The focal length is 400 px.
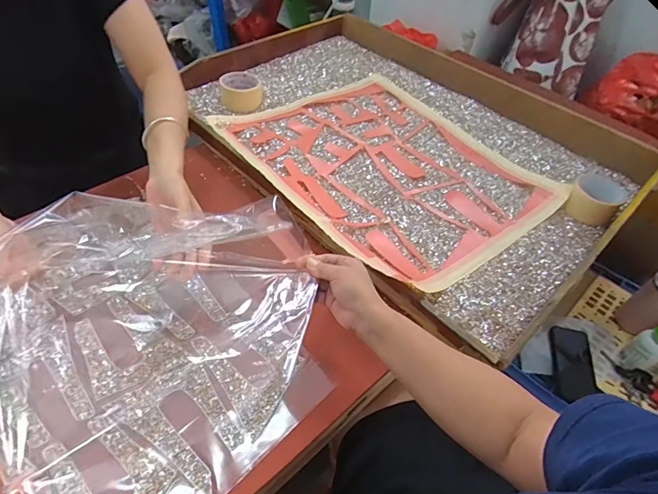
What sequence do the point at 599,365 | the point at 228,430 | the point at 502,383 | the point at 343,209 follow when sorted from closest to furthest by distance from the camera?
the point at 502,383
the point at 228,430
the point at 343,209
the point at 599,365

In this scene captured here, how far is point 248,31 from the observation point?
1980 mm

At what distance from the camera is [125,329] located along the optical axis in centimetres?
55.8

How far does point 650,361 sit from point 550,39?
87.6cm

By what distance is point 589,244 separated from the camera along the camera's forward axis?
0.68 m

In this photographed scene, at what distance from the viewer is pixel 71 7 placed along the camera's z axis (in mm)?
636

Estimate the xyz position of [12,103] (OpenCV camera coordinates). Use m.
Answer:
(-0.519, -0.235, 0.667)

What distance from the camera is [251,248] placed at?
668mm

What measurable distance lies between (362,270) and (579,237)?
437 millimetres

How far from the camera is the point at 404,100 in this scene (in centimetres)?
98.7

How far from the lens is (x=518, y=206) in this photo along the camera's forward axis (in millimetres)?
729

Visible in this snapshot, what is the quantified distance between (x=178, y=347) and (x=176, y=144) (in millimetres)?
298

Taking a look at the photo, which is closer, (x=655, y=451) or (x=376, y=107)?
(x=655, y=451)

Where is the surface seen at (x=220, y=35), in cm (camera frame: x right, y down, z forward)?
(-44.6, -86.7, 167.2)

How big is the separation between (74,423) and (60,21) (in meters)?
0.59

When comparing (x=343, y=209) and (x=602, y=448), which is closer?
(x=602, y=448)

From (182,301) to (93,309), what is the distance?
0.12 m

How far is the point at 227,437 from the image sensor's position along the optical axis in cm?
47.4

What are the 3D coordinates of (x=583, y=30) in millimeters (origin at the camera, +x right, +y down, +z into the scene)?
(718, -612, 1142)

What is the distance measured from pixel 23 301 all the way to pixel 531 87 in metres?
1.25

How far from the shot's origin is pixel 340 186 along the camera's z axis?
2.528 feet

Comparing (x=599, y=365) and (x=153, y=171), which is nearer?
(x=153, y=171)

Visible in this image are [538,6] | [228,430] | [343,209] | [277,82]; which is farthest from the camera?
[538,6]
